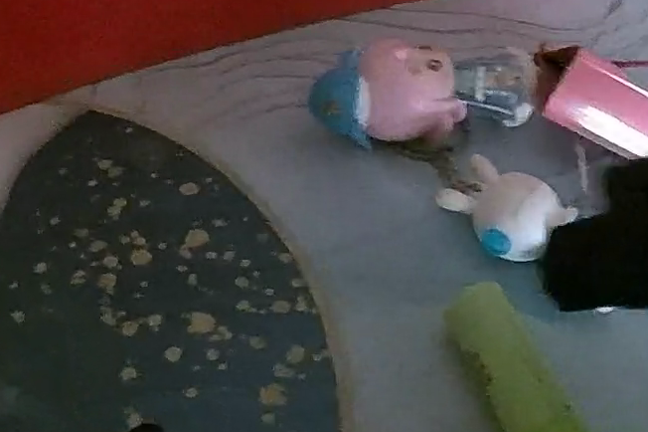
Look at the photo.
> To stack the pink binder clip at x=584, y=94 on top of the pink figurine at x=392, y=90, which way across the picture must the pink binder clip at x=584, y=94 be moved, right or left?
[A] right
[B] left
B
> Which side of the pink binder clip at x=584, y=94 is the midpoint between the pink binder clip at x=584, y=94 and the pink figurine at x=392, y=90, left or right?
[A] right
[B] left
B
